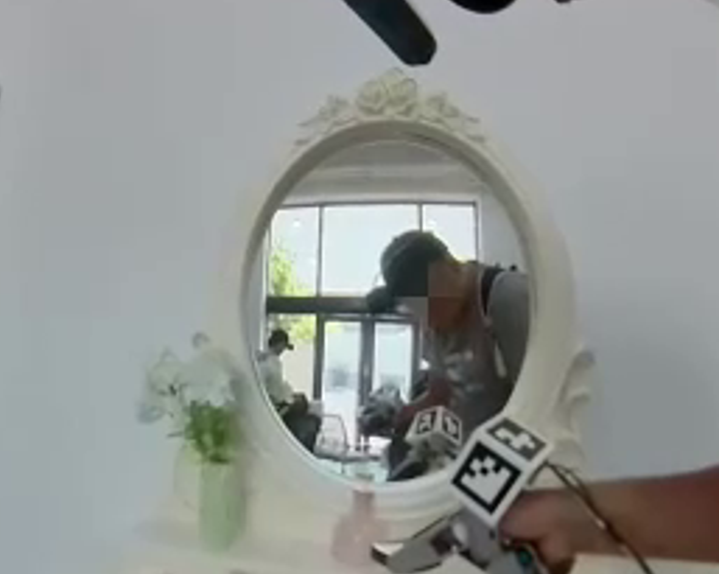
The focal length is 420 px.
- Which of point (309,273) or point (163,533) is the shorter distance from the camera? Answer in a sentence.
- Checking point (309,273) against point (163,533), the one with less depth is point (163,533).
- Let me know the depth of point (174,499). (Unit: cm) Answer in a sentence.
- Point (174,499) lies at roughly 60.4cm from the camera.
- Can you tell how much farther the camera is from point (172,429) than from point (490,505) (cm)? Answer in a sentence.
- Measured from the camera, point (172,429) sits behind point (490,505) by 11.0cm.
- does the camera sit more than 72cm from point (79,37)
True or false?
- True
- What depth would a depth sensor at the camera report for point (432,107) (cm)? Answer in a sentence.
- The distance from the camera to point (432,107) is 74.6cm.
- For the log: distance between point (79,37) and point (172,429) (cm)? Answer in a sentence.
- The distance separating point (79,37) and point (172,429) is roughly 109.2cm.
